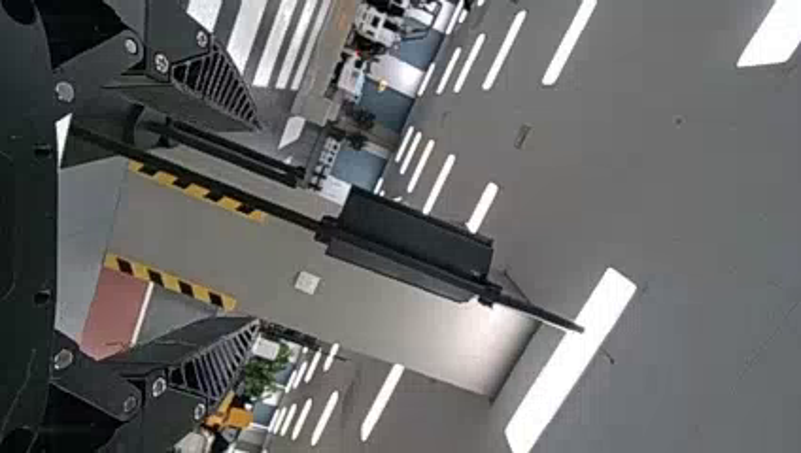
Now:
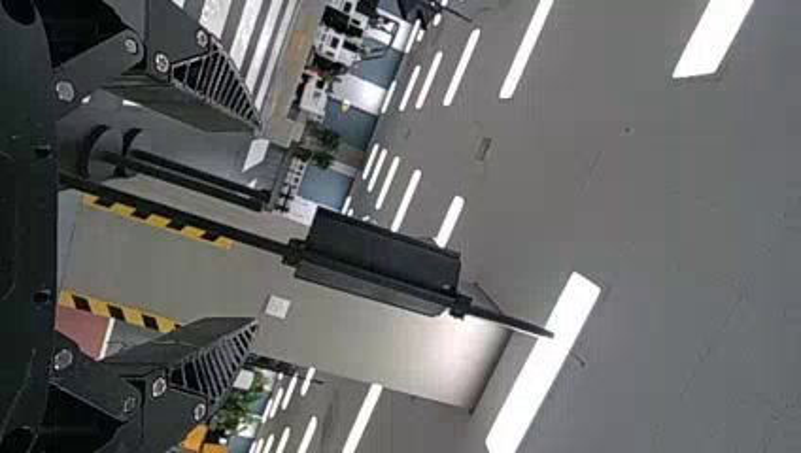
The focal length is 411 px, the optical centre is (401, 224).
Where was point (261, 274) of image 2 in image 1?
[292, 249]
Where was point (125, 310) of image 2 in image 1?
[164, 276]
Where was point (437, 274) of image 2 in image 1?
[468, 260]
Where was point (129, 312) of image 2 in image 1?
[167, 278]
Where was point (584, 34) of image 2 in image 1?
[639, 18]
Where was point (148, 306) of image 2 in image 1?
[184, 274]
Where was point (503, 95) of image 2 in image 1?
[546, 81]
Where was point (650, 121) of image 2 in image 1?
[706, 113]
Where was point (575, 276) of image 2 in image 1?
[610, 272]
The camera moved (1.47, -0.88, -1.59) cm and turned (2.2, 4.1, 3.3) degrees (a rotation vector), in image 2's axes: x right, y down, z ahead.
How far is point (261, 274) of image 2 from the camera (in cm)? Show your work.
Match in image 1: (292, 249)
Lens distortion: small
Without the rotation = (292, 249) rotated by (-2.2, -4.1, -3.3) degrees = (262, 273)
Parallax in x = 262 − 261 = 1 px, too small to triangulate
Depth ≈ 235.0 cm
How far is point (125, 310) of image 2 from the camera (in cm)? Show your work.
Match in image 1: (164, 276)
Lens distortion: small
Without the rotation = (164, 276) rotated by (-2.2, -4.1, -3.3) degrees = (125, 310)
Parallax in x = 125 − 125 = 0 px, too small to triangulate
Depth ≈ 227.6 cm
